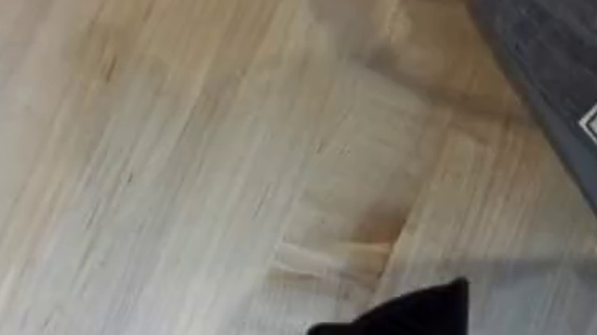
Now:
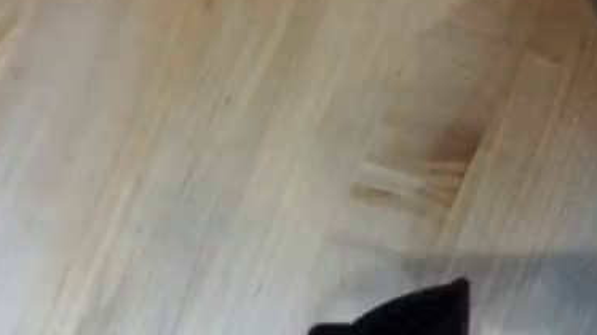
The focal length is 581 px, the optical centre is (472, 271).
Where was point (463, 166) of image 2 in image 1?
[388, 248]
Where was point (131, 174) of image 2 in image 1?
[17, 257]
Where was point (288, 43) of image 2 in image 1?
[198, 118]
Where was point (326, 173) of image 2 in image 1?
[241, 255]
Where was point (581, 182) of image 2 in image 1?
[508, 263]
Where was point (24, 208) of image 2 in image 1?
out of view
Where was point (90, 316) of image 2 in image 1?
out of view
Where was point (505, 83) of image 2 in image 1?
[429, 163]
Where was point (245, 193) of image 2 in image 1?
[150, 278]
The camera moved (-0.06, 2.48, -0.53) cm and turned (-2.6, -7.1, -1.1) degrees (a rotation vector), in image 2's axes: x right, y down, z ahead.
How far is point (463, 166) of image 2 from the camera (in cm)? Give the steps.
Match in image 1: (388, 248)
Lens distortion: small
Without the rotation = (388, 248) rotated by (2.6, 7.1, 1.1) degrees = (461, 221)
Shift in y = 221 - 166 = 55 px
Pixels from centre = 221 - 271 = -50 px
Depth = (focal length * move down - pixels from centre * move ahead) / shift = (581 * 2.48 - (-50) * (-0.53)) / 55 = (1440.88 - 26.5) / 55 = 1414.38 / 55 = 25.7 cm
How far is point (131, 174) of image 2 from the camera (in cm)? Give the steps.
Match in image 1: (17, 257)
Lens distortion: small
Without the rotation = (17, 257) rotated by (2.6, 7.1, 1.1) degrees = (123, 225)
Shift in y = 225 - 174 = 51 px
Pixels from centre = 225 - 271 = -46 px
Depth = (focal length * move down - pixels from centre * move ahead) / shift = (581 * 2.48 - (-46) * (-0.53)) / 51 = (1440.88 - 24.38) / 51 = 1416.5 / 51 = 27.8 cm
